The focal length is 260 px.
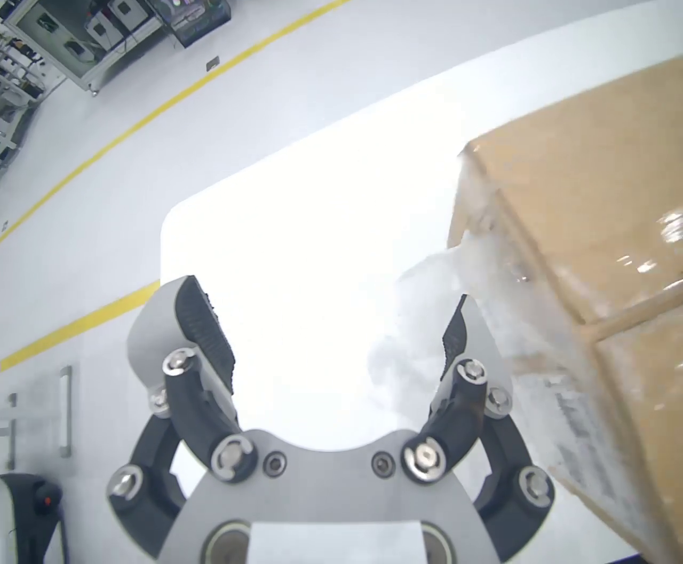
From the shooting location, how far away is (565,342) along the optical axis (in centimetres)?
11.9

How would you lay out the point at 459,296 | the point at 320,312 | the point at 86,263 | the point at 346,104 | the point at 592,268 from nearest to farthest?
the point at 592,268 < the point at 459,296 < the point at 320,312 < the point at 346,104 < the point at 86,263

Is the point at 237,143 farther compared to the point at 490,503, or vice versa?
the point at 237,143

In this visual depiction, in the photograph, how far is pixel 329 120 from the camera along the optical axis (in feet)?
4.08

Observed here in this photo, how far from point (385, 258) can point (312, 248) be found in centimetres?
10.1

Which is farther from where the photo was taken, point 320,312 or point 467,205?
point 320,312

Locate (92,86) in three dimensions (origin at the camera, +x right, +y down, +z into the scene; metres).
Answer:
(-2.486, -2.056, 2.359)

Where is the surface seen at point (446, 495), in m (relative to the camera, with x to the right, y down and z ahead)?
(0.025, 0.047, 0.054)

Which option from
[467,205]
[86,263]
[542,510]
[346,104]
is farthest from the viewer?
[86,263]

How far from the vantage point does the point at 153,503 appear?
6.1 centimetres

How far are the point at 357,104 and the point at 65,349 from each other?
2113mm

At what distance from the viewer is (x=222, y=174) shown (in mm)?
1374

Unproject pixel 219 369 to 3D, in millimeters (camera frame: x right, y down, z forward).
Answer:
(-44, 32, 97)

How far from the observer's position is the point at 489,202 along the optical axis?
0.14 meters

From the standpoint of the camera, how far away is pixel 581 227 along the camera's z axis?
0.390 ft

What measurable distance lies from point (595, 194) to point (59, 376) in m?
2.17

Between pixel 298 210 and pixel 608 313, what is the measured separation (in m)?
0.35

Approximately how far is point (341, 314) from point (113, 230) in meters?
1.90

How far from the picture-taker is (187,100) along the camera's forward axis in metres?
1.70

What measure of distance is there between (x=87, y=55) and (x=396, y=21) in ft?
9.42

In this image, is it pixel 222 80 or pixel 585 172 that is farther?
pixel 222 80

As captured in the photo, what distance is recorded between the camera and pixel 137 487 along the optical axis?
6.2 centimetres

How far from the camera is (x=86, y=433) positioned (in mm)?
1180
